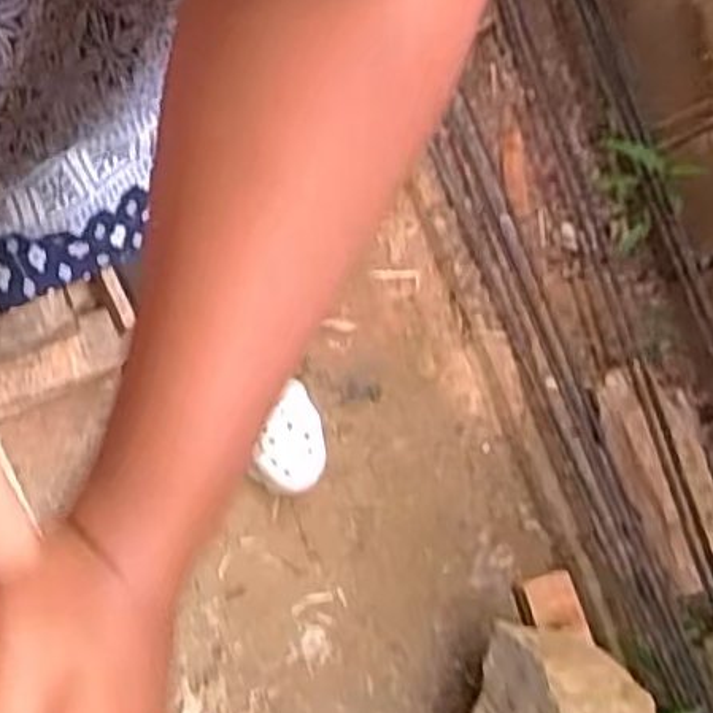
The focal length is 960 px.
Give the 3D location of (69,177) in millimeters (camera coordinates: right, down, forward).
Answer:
(-143, -90, 460)

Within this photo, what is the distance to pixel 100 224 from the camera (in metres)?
0.49

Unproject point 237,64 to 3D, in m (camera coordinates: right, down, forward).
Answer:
(-0.035, -0.085, 0.275)

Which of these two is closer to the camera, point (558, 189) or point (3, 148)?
point (3, 148)

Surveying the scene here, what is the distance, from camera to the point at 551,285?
138.8 cm

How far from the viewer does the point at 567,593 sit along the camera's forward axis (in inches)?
51.62

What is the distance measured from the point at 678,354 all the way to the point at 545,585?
0.38 meters

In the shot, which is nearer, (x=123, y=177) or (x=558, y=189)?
(x=123, y=177)

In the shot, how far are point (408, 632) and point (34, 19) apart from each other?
3.405ft

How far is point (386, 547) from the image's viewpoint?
128.0 centimetres

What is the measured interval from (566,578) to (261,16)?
1154 mm

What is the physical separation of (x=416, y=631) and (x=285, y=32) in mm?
1086

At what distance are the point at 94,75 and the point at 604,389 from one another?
1.04 m

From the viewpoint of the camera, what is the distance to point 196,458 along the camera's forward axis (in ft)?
0.99

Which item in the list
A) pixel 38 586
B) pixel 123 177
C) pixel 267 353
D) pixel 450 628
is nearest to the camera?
pixel 38 586

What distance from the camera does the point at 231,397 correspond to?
301 millimetres

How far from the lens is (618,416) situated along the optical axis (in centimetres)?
132.1

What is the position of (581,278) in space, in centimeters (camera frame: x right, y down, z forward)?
(30.0, -10.7, 138.0)

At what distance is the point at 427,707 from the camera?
1243 millimetres

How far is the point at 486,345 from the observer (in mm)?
1334

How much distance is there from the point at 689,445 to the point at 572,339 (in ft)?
0.67

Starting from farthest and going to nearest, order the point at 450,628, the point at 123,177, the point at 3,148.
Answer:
1. the point at 450,628
2. the point at 123,177
3. the point at 3,148

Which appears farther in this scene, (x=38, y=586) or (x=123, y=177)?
(x=123, y=177)
